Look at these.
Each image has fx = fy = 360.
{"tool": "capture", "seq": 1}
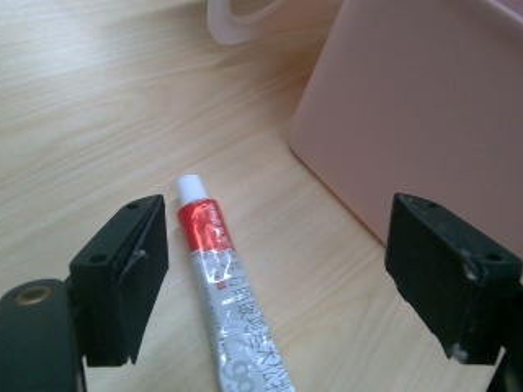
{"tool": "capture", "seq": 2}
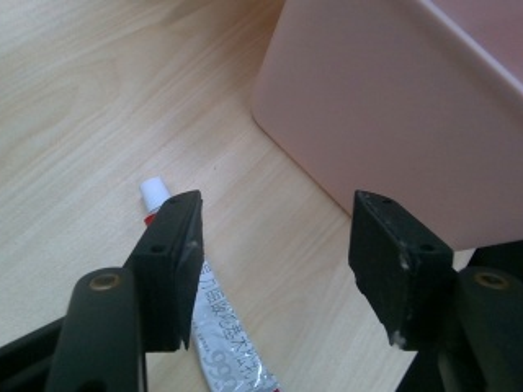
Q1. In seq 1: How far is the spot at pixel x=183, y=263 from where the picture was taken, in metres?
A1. 0.173 m

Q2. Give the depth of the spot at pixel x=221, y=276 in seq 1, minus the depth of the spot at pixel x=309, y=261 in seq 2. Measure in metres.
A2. -0.051 m

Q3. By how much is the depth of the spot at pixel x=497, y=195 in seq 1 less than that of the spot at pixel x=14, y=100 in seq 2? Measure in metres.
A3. 0.036 m

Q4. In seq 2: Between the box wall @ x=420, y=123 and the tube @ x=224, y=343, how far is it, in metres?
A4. 0.131 m

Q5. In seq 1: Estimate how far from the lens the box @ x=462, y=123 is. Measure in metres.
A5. 0.148 m

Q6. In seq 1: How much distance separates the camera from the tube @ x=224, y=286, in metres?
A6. 0.157 m

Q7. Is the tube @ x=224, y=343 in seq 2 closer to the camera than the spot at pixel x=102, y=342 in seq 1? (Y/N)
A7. N

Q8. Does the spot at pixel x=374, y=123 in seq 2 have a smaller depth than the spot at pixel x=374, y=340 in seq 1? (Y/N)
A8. Y

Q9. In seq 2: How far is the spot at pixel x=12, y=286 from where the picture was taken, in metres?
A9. 0.162 m

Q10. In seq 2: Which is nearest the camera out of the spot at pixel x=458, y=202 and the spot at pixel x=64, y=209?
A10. the spot at pixel x=458, y=202

